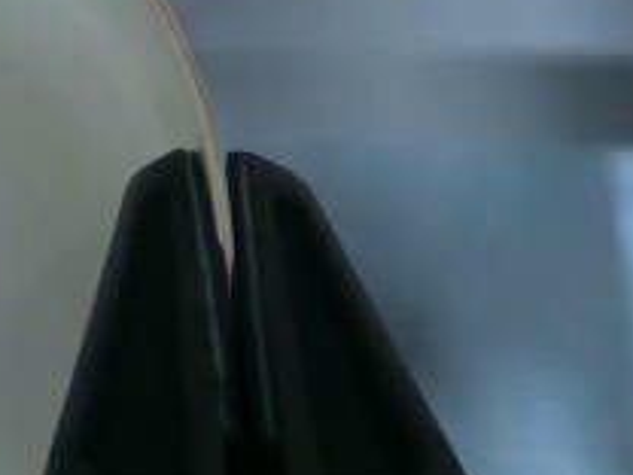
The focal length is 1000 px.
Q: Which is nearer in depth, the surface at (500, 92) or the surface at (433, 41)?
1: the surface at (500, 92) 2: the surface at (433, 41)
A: 2
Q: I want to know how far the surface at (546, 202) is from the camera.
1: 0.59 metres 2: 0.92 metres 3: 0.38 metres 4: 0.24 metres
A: 2
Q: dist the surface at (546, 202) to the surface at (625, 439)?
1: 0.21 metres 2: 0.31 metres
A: 1
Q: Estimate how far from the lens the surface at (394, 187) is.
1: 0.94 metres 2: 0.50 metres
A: 1
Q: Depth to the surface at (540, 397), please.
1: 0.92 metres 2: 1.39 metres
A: 1
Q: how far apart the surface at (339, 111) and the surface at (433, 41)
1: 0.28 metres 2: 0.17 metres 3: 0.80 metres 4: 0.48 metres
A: 1
